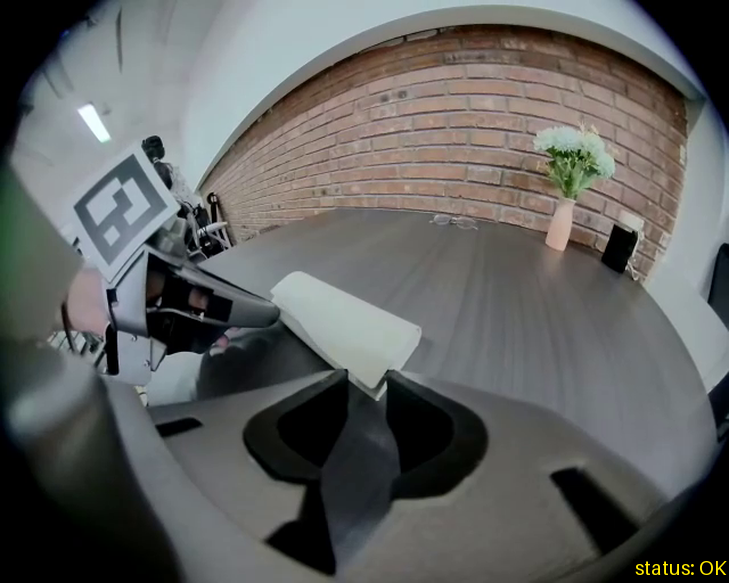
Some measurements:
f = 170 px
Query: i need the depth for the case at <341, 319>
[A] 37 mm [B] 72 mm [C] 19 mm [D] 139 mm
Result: [D]
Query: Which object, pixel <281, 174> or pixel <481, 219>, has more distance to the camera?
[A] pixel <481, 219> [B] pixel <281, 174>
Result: [B]
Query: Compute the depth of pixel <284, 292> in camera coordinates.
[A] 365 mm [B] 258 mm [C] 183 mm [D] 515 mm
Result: [C]
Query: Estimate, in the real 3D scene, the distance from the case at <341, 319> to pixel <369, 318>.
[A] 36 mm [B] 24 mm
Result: [B]
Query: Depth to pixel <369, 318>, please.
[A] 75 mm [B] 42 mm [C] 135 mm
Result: [C]
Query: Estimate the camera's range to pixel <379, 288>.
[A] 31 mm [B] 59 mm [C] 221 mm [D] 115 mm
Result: [C]
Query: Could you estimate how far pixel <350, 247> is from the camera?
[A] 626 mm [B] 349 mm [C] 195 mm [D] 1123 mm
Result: [B]
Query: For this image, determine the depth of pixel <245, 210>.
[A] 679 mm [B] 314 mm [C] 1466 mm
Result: [C]
